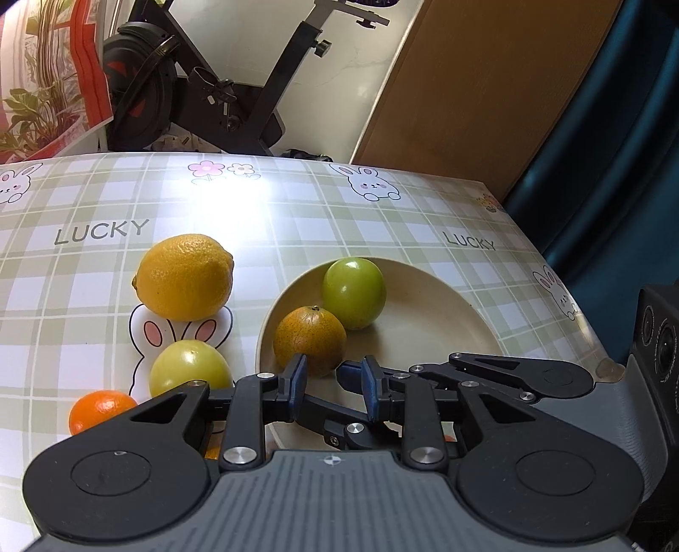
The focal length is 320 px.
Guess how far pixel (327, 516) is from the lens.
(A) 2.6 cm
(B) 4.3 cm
(B) 4.3 cm
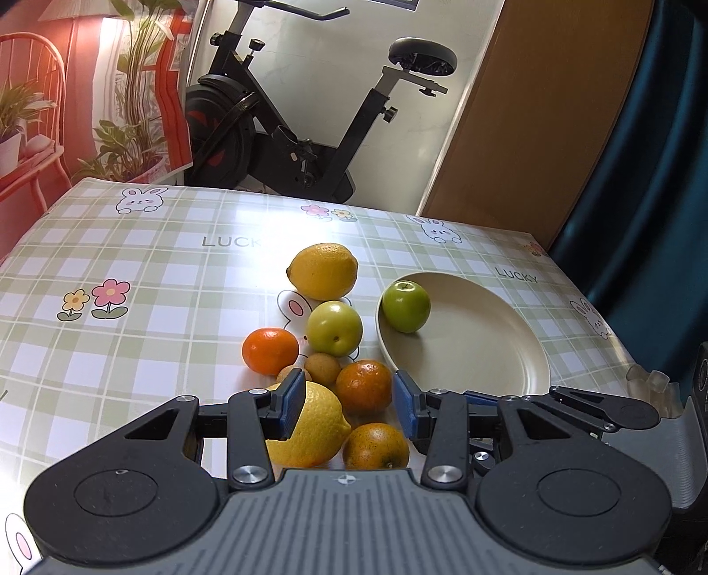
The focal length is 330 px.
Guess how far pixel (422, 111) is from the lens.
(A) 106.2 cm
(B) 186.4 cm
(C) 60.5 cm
(A) 106.2 cm
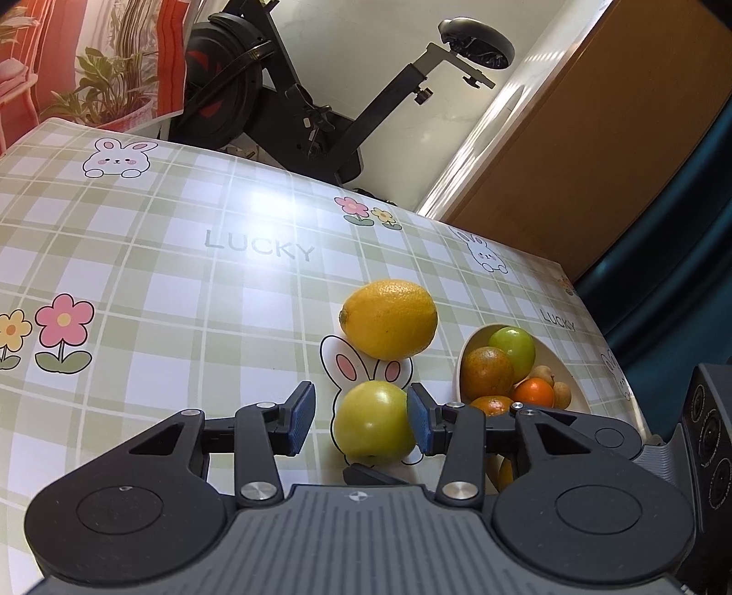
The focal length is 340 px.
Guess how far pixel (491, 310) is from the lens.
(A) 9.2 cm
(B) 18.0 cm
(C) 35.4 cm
(C) 35.4 cm
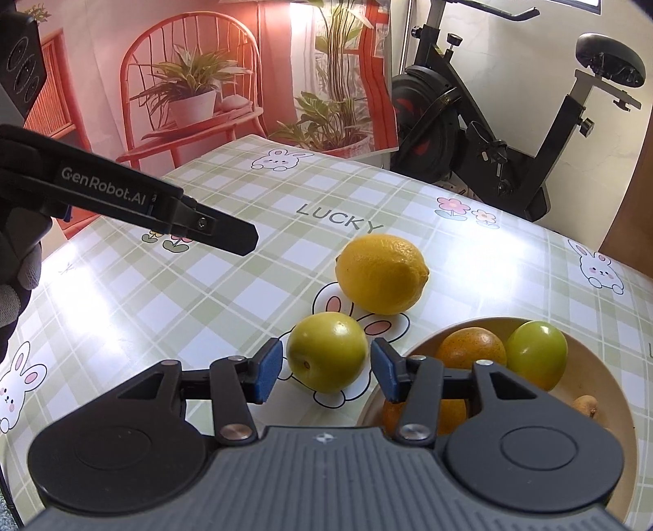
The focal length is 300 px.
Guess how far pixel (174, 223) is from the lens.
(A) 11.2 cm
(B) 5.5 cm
(A) 11.2 cm
